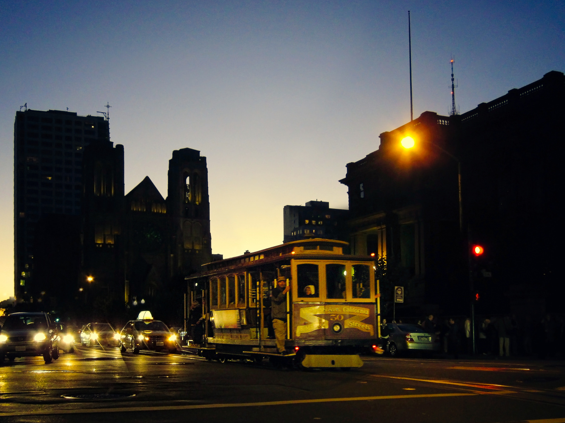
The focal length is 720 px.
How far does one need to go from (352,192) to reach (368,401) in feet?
161

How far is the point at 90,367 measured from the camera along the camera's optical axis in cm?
2004

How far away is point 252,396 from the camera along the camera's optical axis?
11818 millimetres

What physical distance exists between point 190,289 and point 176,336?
685cm

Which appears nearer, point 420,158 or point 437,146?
point 437,146

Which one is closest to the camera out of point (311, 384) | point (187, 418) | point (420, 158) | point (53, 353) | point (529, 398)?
point (187, 418)

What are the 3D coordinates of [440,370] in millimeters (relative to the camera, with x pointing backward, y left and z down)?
(-17743, -3867, 3898)

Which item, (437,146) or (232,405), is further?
(437,146)

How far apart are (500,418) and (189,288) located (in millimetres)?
18088

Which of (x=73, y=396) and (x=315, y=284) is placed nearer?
(x=73, y=396)

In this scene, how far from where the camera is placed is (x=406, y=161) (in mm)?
51997

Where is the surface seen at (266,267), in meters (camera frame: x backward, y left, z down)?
(-19.40, 0.42, 1.51)

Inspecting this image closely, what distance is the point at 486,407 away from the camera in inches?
401

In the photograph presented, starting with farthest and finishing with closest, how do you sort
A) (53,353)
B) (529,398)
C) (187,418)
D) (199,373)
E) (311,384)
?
(53,353) → (199,373) → (311,384) → (529,398) → (187,418)

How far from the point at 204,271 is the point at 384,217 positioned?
3080cm

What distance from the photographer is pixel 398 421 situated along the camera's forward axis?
899 cm

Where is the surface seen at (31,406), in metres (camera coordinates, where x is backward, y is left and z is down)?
(-10.58, 3.68, 2.86)

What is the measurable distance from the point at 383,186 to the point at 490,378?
40.3 meters

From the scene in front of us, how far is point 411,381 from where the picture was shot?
47.5 feet

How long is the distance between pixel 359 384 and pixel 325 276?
4.83 meters

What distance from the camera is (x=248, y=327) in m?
20.2

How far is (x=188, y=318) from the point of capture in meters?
26.2

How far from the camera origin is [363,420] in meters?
9.11
